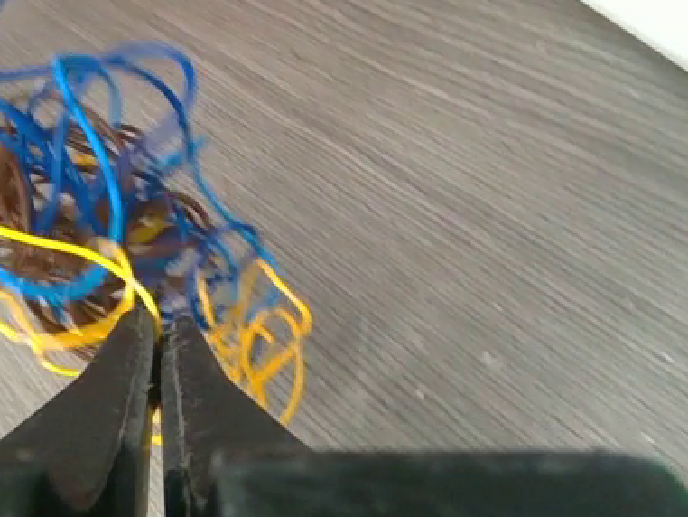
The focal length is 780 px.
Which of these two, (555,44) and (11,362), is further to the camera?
(11,362)

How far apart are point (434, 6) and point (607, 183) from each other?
0.099 metres

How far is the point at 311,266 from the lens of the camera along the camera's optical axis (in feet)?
0.934

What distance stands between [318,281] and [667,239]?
0.349 ft

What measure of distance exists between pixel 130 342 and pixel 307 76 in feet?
0.713

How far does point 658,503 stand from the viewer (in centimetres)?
3.7

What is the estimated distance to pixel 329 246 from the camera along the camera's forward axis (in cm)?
28.5

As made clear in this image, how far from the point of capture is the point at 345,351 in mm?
268

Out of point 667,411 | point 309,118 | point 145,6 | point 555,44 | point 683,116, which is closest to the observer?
point 667,411

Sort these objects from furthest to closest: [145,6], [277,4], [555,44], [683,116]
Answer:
[145,6], [277,4], [555,44], [683,116]

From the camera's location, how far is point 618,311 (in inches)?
9.77

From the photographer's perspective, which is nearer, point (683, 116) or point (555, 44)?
point (683, 116)

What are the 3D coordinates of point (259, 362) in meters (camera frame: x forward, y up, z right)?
(0.276, -0.036, -0.031)

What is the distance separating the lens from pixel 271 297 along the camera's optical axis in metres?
0.284

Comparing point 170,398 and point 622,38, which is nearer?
point 170,398

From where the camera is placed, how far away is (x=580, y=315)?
0.250m

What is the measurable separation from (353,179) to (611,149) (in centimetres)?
8.4

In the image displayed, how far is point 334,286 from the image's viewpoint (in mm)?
279

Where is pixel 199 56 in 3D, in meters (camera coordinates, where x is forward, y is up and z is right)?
(0.345, 0.091, -0.065)

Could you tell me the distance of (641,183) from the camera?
0.261 meters

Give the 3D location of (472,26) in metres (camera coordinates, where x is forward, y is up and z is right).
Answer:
(0.304, 0.086, 0.045)

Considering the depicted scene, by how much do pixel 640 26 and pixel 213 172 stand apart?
15.6 cm
